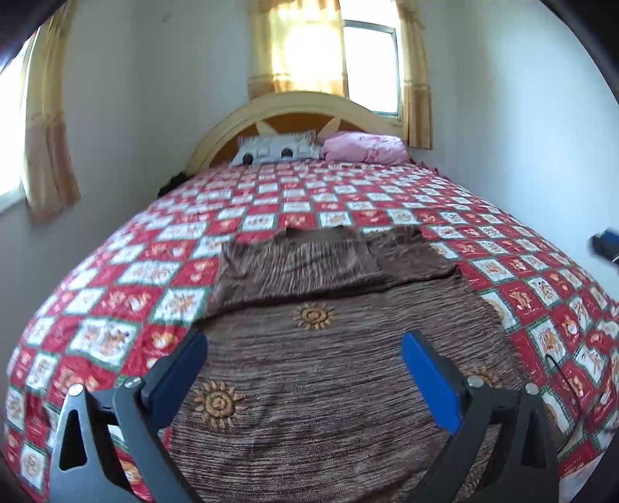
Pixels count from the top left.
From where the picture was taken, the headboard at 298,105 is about 1.532 meters away.
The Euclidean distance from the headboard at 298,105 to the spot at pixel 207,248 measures 1.595 meters.
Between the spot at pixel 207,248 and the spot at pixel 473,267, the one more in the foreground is the spot at pixel 473,267.
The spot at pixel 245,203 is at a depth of 0.730 meters.
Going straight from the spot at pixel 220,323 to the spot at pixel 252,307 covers 0.050 meters.
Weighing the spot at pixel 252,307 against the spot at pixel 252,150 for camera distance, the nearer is the spot at pixel 252,307.
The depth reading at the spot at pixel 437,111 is 1.566 meters.
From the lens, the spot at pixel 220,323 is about 0.293 meters away.
